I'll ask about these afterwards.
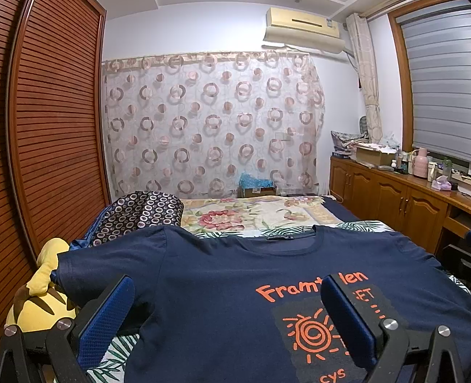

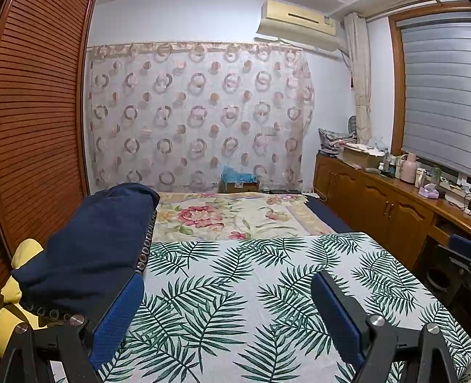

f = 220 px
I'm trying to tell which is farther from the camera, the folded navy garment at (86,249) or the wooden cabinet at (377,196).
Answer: wooden cabinet
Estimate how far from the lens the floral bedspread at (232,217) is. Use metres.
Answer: 1.208
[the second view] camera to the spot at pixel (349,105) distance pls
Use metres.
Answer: 2.211
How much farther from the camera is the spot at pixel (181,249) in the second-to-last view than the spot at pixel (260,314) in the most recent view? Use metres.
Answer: 0.074
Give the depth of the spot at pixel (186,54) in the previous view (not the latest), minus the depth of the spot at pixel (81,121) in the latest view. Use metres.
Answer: 0.852
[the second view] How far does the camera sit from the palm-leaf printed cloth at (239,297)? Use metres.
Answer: 0.316
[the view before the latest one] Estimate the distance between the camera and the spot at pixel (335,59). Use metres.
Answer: 2.025
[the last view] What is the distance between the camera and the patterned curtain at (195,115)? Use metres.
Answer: 1.970
